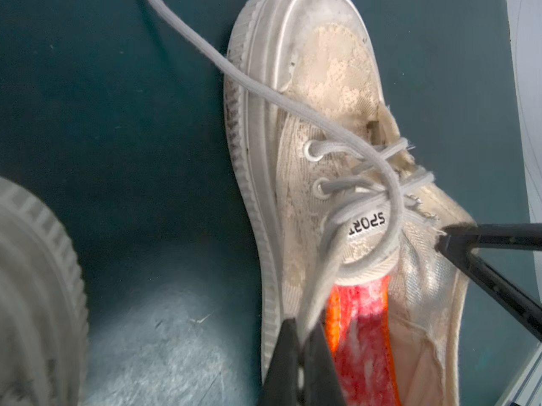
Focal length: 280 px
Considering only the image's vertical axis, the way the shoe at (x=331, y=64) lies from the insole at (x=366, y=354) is up.
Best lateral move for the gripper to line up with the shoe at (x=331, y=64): right.
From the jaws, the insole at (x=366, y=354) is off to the right as seen in the photo.
